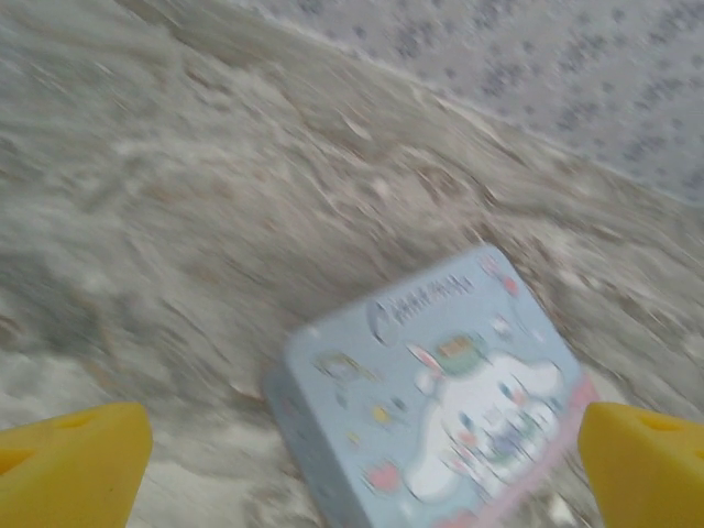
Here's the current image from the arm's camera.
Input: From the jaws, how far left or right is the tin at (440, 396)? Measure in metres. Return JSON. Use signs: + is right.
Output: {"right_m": 0.042}
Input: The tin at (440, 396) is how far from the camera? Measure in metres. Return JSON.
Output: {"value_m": 0.229}
